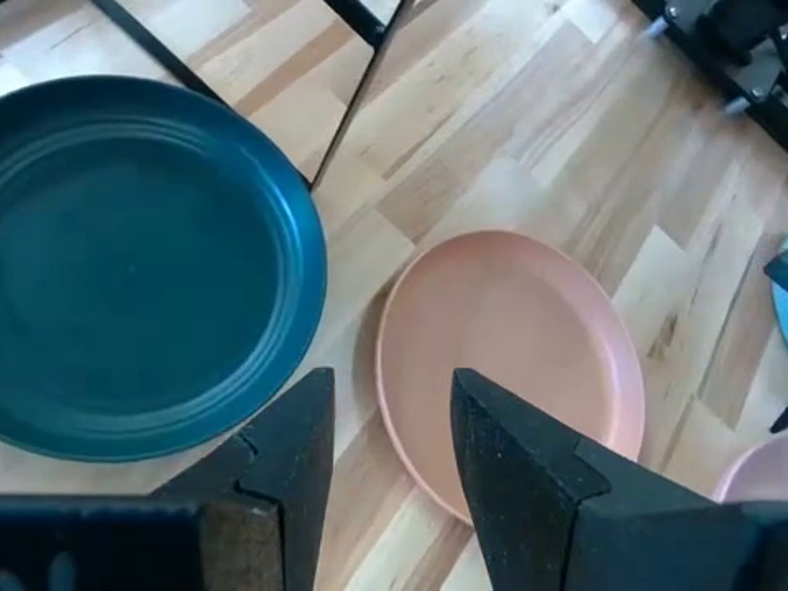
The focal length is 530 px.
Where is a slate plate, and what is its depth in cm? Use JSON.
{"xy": [94, 265], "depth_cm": 27.2}
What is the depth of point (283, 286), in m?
0.29
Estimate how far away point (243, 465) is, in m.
0.07
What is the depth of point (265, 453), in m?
0.07
